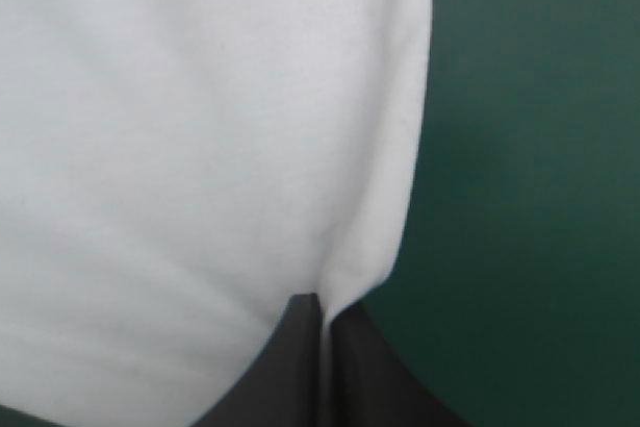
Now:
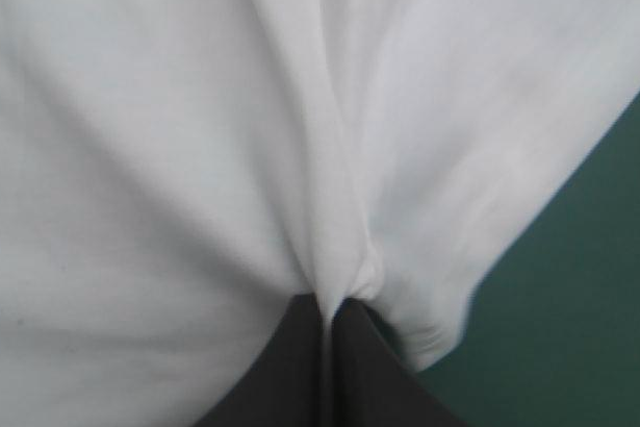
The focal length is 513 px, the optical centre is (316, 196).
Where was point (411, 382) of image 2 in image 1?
on the gripper
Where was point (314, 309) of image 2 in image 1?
on the gripper
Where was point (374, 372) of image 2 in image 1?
on the gripper
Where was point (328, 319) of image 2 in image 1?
on the gripper
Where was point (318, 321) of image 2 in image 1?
on the gripper
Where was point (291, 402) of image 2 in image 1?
on the gripper
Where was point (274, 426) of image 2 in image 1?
on the gripper
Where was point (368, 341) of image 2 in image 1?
on the gripper
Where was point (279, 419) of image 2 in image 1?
on the gripper
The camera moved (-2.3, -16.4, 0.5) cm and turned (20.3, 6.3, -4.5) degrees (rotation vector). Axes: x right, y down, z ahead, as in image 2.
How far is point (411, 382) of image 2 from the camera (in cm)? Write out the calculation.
In image 1: it moves with the camera, so can't triangulate
Depth ≈ 8.1 cm
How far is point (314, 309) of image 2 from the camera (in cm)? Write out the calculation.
In image 1: it moves with the camera, so can't triangulate
Depth ≈ 10.9 cm
